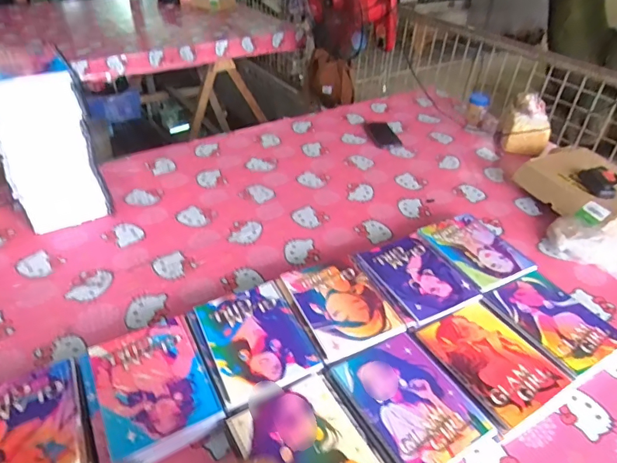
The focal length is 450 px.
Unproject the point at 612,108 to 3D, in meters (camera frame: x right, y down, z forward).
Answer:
(0.897, -0.363, 1.288)

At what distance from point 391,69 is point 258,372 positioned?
5.827ft

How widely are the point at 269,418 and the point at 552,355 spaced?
0.464 metres

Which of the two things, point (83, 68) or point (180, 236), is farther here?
point (83, 68)

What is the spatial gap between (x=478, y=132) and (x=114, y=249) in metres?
1.180

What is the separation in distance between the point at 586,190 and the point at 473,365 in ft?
2.001

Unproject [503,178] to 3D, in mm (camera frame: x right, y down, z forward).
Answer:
(542, -147, 1224)

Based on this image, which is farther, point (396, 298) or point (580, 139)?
point (580, 139)

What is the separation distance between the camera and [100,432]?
0.604 m

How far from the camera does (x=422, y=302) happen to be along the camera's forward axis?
0.806 meters

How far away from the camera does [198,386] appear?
658 millimetres

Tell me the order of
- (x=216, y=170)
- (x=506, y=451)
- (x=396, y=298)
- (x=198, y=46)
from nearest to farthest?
(x=506, y=451)
(x=396, y=298)
(x=216, y=170)
(x=198, y=46)

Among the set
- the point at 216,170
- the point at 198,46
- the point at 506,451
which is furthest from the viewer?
the point at 198,46

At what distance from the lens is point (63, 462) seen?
57.1 centimetres

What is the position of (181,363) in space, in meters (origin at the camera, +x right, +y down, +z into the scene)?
(-0.194, 0.202, 0.691)

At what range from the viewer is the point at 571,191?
1.059 metres

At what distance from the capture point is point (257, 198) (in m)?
1.119

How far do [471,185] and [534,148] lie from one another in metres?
0.263

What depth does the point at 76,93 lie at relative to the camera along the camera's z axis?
2.980 ft

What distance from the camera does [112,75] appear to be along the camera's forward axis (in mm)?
2087

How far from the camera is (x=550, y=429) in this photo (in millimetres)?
654

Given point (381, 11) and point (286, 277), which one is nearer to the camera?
point (286, 277)

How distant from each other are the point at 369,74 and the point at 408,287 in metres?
1.610
